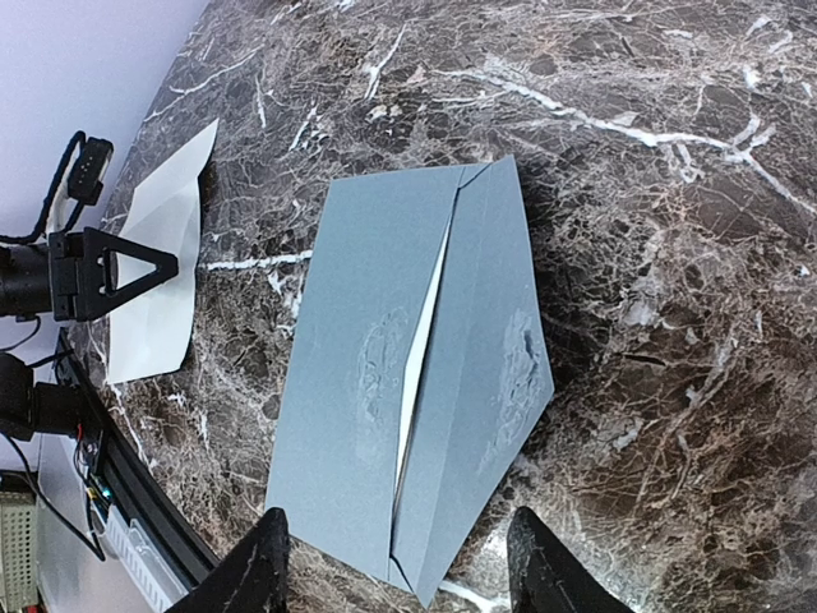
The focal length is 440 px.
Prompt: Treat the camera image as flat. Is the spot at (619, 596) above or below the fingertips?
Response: Below.

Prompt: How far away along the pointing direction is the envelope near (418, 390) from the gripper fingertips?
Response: About 108 mm.

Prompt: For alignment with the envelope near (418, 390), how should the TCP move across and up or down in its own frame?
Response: Right: 9 mm, then down: 38 mm.

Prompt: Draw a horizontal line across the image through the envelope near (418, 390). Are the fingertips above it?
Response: No.

